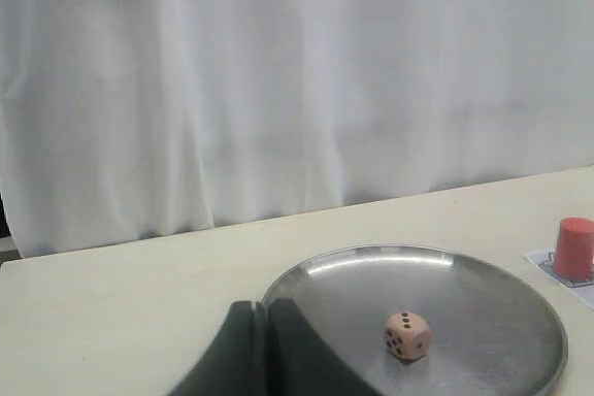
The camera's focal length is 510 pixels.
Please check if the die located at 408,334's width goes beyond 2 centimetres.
yes
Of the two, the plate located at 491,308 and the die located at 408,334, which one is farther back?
plate
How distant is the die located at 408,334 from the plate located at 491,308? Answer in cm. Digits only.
11.1
